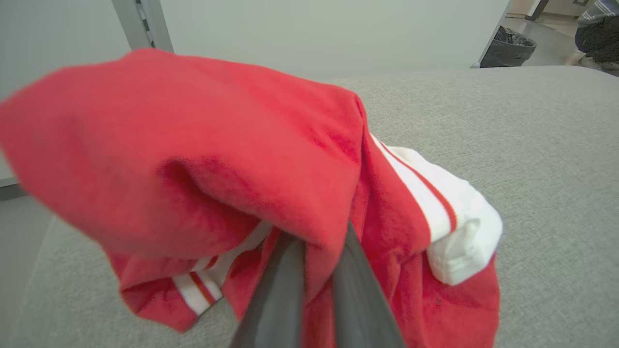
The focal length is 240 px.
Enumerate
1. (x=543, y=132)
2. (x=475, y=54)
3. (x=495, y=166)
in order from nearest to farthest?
(x=495, y=166), (x=543, y=132), (x=475, y=54)

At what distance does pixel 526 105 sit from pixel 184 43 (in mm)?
613

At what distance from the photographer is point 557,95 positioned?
355 millimetres

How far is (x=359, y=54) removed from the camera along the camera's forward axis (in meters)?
0.652

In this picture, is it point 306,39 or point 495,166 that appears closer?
point 495,166

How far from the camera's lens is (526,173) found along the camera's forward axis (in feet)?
0.716

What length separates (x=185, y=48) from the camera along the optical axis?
0.488m

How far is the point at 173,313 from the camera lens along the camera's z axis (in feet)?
0.399

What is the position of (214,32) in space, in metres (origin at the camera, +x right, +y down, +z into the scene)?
(-0.196, -0.299, 0.489)

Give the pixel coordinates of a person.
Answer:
(597,29)

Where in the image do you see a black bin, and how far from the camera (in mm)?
(508, 46), 846 mm

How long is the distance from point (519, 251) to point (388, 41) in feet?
2.160

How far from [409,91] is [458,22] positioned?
0.599m

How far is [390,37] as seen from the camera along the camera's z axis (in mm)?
649

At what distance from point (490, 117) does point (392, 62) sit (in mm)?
502

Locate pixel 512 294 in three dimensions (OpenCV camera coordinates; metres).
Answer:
(0.128, 0.075, 0.142)

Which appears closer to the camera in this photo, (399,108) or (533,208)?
(533,208)

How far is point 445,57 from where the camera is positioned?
2.538ft

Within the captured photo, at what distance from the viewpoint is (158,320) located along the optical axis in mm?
120
